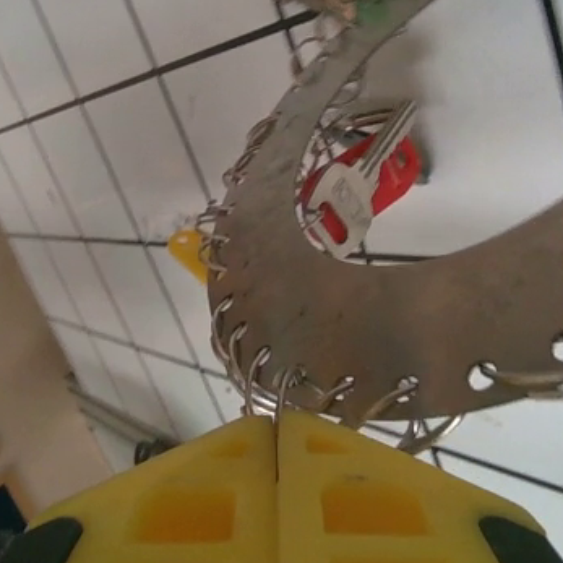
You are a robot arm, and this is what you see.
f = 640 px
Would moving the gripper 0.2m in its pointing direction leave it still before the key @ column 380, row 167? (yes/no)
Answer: no
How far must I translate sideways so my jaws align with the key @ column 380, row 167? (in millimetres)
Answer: 34 right
